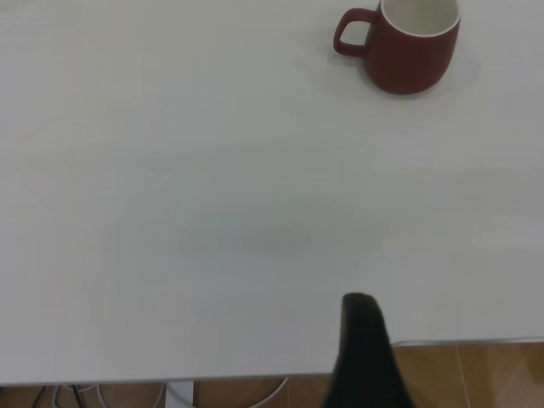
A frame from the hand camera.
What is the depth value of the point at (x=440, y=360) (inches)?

roughly 53.2 in

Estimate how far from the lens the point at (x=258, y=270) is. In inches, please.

roughly 19.3 in

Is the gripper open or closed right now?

I can't tell from this view

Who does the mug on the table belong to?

The photo can't tell me who owns the mug.

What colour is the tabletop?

White

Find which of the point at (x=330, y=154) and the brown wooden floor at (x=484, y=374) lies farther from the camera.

the brown wooden floor at (x=484, y=374)

